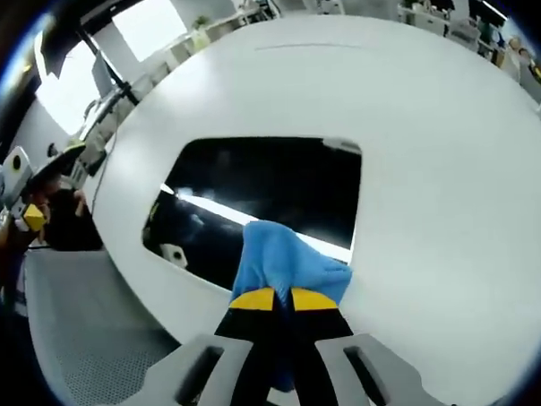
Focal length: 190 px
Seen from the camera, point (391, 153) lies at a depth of 0.155 m.
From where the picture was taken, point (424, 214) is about 0.122 m away.
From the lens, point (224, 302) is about 0.141 m away.
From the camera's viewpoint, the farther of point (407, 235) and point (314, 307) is point (407, 235).
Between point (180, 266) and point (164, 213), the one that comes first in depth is point (180, 266).
